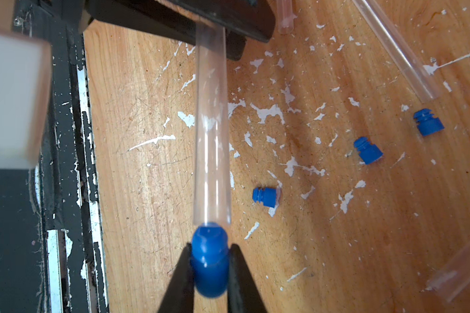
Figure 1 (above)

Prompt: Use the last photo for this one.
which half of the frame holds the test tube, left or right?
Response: right

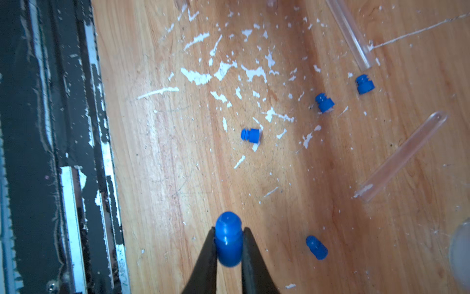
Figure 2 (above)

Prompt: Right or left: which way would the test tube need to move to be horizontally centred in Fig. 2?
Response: left

